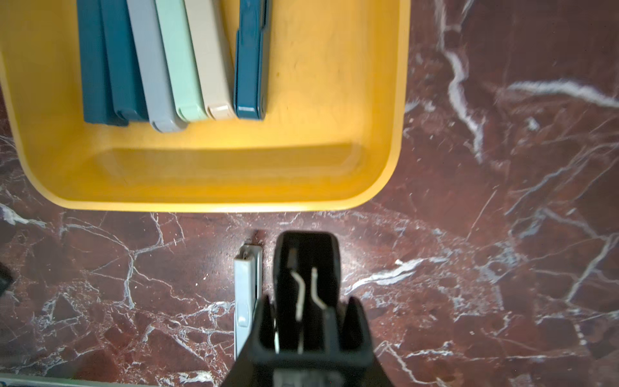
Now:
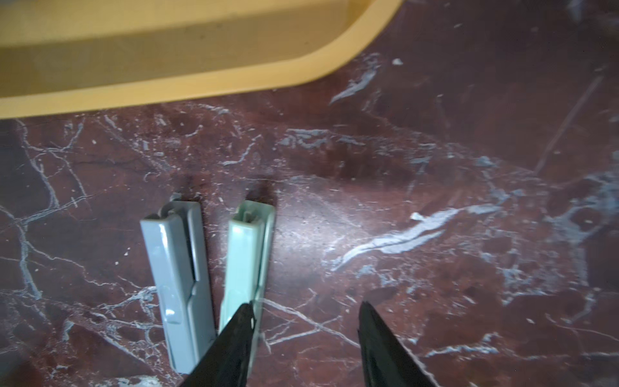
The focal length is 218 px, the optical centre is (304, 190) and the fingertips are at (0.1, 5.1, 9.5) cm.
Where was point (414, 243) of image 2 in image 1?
[397, 278]
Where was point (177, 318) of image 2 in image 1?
[246, 323]
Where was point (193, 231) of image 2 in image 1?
[258, 266]
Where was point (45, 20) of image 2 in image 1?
[182, 137]
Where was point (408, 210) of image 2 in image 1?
[393, 258]
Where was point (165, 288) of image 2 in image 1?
[241, 303]
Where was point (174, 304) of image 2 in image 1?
[246, 314]
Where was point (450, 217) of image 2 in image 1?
[419, 263]
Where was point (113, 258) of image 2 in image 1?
[194, 281]
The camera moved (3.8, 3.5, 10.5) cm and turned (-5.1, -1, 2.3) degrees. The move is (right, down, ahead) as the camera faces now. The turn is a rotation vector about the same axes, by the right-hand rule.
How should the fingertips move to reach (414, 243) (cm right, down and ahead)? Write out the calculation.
Same point in image 1: (397, 278)
Lens distortion: small
With the camera's turn undone = (397, 278) rotated by (5.1, 1, -2.3) degrees = (402, 253)
Shift in x = 402 - 414 = -12 px
Pixels from centre = 402 - 304 = 98 px
Depth = (focal length * move right - pixels from centre * move ahead) / shift = (218 * 3.8 - 98 * 10.5) / (-12) = (828.4 - 1029) / (-12) = -200.6 / (-12) = 16.7 cm
Right of the camera ~ 8.5 cm
Down from the camera ~ 3.8 cm
From the fingertips = (right, down, depth) - fingertips = (8.5, 3.8, 16.7) - (0.1, 5.1, 9.5) = (8.4, -1.3, 7.2) cm
Is that point where the fingertips would close? no
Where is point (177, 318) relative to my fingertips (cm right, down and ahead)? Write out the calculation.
Same point in image 1: (246, 323)
Lens distortion: small
With the camera's turn undone = (246, 323) rotated by (5.1, 1, -2.3) degrees = (257, 299)
Shift in x = 257 - 177 = 80 px
Pixels from centre = 257 - 304 = -47 px
Depth = (focal length * move right - pixels from centre * move ahead) / shift = (218 * 3.8 - (-47) * 10.5) / 80 = (828.4 - (-493.5)) / 80 = 1321.9 / 80 = 16.5 cm
Right of the camera ~ -9.6 cm
Down from the camera ~ 9.1 cm
From the fingertips = (right, down, depth) - fingertips = (-9.6, 9.1, 16.5) - (0.1, 5.1, 9.5) = (-9.7, 4.0, 7.0) cm
Is that point where the fingertips would close? no
